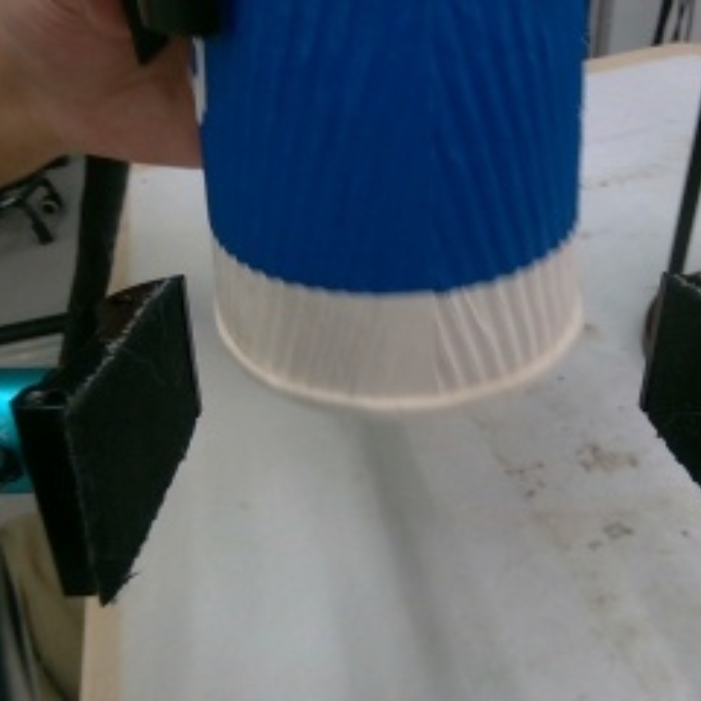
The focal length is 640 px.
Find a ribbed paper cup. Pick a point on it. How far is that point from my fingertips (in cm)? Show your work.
Where the fingertips would meet: pixel (421, 386), depth ≈ 11.2 cm
Ribbed paper cup: pixel (395, 106), depth ≈ 8.4 cm
Ahead = object depth − fingertip depth = 8.4 − 11.2 = -2.8 cm
Right of the fingertips ≈ -0.6 cm
Down from the fingertips ≈ -3.9 cm
Straight-line distance = √(ahead² + right² + down²) = √((-2.8)² + (-0.6)² + (-3.9)²) = 4.8 cm
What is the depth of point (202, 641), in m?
0.194
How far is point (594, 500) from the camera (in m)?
0.217
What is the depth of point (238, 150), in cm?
9.6
